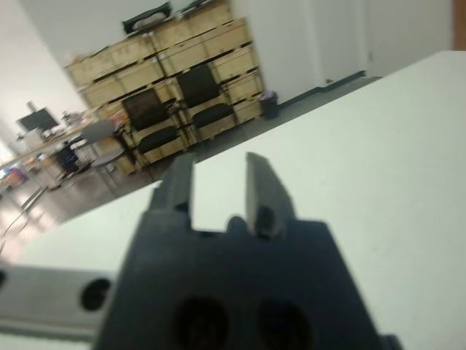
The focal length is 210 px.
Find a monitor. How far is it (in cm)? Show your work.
Position in the image: (41, 119)
Endpoints: (24, 129), (51, 116)
Apparent span = sqrt((51 - 24)**2 + (129 - 116)**2) = 30 px
Real span ~ 41.4 cm
Distance = focal length * real span / apparent span = 210 * 41.4 / 30 = 289.8 cm
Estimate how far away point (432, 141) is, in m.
0.350
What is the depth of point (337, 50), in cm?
256.2
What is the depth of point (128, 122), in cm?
238.0
